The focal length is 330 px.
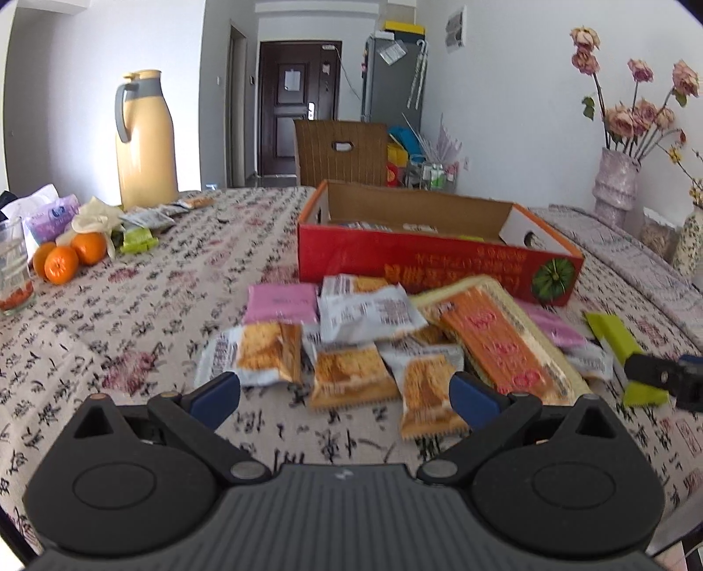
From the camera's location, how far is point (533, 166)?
1.168 m

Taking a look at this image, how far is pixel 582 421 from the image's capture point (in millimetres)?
70

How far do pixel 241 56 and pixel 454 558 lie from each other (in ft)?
14.348

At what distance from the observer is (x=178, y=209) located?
55.2 centimetres

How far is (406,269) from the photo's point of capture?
1.057 ft

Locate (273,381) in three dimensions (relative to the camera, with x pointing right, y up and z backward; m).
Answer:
(-0.047, -0.058, -0.209)

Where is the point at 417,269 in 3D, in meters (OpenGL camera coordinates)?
(0.071, 0.024, -0.321)

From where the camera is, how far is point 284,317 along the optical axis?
10.35 inches

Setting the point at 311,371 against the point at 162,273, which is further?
the point at 162,273

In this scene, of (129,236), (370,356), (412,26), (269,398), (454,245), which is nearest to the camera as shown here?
(269,398)

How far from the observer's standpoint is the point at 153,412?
7.6 cm

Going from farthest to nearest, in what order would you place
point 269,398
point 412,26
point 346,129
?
point 412,26, point 346,129, point 269,398

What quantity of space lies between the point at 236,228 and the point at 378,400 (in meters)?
0.379

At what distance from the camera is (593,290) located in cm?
38.2

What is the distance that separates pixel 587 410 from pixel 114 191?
11.052ft

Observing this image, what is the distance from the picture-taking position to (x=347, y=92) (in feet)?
13.060

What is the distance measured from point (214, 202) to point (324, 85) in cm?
426.8

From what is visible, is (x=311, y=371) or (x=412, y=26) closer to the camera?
(x=311, y=371)

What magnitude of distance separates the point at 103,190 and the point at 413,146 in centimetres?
285.4

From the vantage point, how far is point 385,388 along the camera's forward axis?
0.694 feet

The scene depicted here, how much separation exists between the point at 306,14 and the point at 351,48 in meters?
0.835

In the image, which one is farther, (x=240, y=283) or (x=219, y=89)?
(x=219, y=89)

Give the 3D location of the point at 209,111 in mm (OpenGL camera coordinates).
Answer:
(-1221, 1638, -2443)
